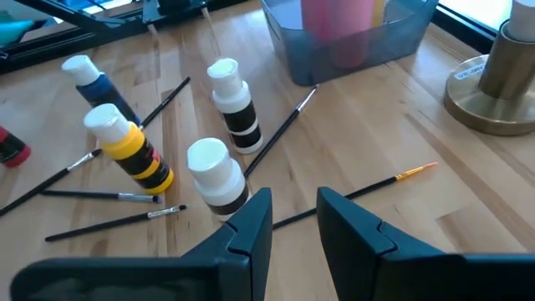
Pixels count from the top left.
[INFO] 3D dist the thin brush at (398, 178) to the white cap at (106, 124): 25 cm
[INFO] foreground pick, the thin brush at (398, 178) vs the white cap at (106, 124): the white cap
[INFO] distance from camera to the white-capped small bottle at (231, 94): 23 cm
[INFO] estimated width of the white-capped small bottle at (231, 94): 3 cm
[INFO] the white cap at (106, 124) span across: 3 cm
